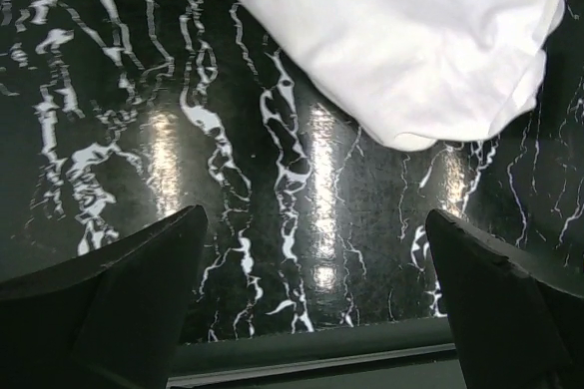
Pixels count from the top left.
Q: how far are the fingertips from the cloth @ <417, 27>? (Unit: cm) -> Roughly 15.4 centimeters
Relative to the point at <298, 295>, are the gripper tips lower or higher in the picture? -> Higher
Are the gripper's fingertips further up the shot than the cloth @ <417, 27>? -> No
